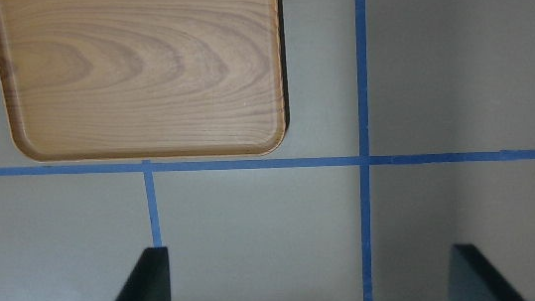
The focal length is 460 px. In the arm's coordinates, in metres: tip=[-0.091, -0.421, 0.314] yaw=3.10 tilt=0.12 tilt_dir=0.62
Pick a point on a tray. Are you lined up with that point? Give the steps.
Tray: pixel (139, 53)
Where the gripper would land: (315, 88)
Offset right in the picture ≈ -0.184 m
Offset up in the picture ≈ 0.039 m
Picture right, in the arm's axes = (cos(yaw), sin(yaw)) = (cos(3.10), sin(3.10)) = (-0.999, 0.042)
Picture up, in the arm's axes = (-sin(yaw), cos(yaw)) = (-0.042, -0.999)
Move = offset right × picture right + offset up × picture up = -0.184 × (-0.999, 0.042) + 0.039 × (-0.042, -0.999) = (0.182, -0.047) m
Target = tip + move = (-0.091, -0.421) + (0.182, -0.047) = (0.091, -0.468) m
Distance to move = √(0.182² + (-0.047)²) = 0.188 m
Lined up (within 0.02 m)? 0.188 ≥ 0.02, so no
